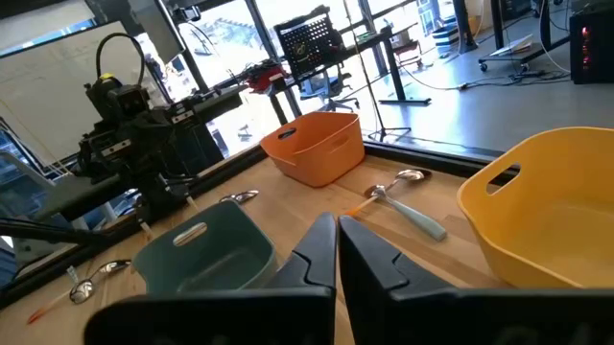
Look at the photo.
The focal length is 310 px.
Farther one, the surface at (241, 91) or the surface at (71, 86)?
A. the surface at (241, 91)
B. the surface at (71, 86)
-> B
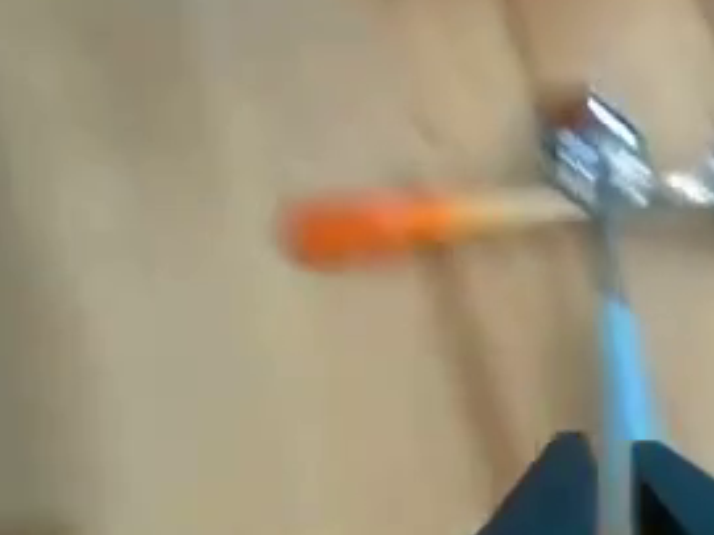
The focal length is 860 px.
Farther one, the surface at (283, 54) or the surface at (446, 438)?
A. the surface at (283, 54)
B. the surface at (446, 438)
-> A
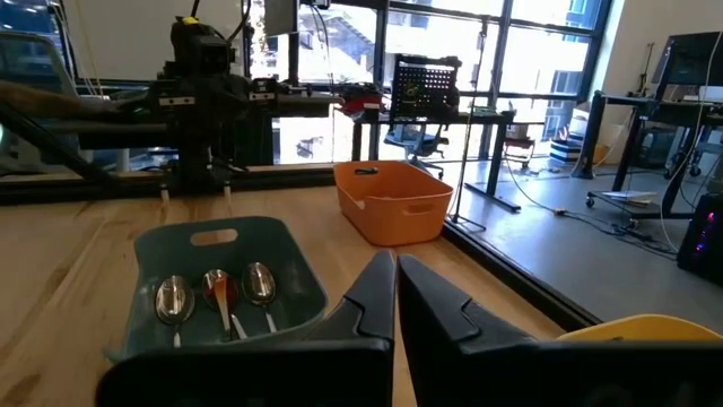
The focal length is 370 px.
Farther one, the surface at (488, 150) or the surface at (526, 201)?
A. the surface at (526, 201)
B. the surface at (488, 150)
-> B
